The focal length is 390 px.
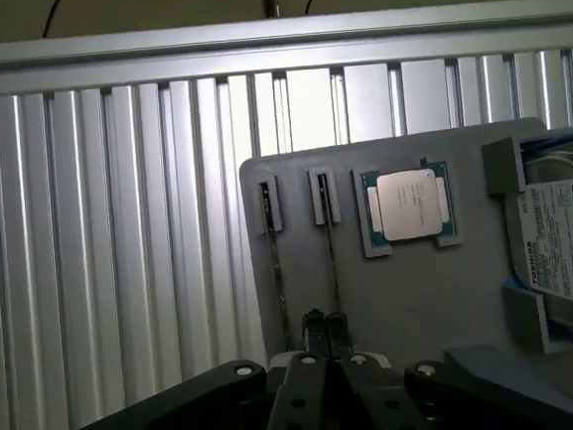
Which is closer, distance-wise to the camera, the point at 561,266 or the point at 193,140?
the point at 561,266

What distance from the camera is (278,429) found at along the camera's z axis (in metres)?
0.074

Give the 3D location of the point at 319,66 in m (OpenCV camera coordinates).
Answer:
(0.023, -0.103, 0.270)

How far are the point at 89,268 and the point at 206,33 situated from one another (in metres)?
0.182

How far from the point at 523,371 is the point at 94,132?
1.003 ft

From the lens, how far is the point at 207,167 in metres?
0.272

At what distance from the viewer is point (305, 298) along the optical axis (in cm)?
25.8

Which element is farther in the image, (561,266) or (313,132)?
(313,132)

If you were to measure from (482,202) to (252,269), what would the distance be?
15.9 cm

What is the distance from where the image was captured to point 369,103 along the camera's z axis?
10.52 inches

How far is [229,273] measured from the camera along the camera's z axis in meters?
0.269

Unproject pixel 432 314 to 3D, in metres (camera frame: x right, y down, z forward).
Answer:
(0.096, 0.066, 0.256)

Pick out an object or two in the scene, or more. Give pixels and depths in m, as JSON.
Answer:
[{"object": "gray tray", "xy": [473, 307], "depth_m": 0.255}, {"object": "ram", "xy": [330, 257], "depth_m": 0.257}, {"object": "processor", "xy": [409, 204], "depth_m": 0.244}, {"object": "hard drive", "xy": [572, 239], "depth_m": 0.188}]

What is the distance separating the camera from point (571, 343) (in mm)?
216

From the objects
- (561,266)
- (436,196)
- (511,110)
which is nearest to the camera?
(561,266)

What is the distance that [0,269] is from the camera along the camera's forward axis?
0.895 feet

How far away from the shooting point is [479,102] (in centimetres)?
26.6

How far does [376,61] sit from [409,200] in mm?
102
